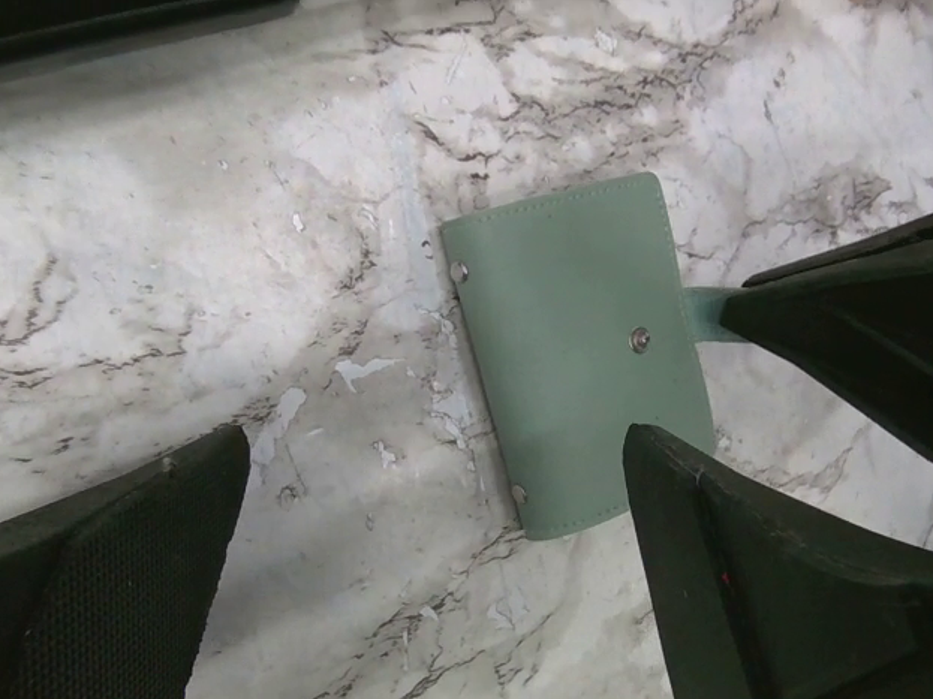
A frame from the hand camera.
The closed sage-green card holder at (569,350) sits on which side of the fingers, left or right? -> right
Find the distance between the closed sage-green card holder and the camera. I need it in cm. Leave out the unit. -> 20.3
